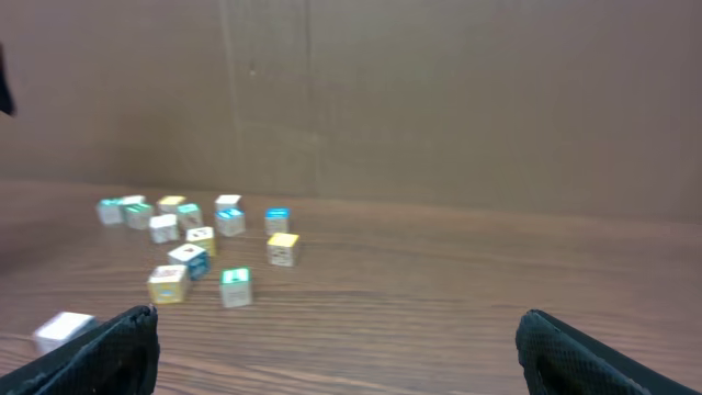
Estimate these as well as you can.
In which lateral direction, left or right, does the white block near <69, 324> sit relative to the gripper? left
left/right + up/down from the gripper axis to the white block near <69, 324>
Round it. left by 26 centimetres, then down by 17 centimetres
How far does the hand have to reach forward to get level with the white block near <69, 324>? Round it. 17 centimetres
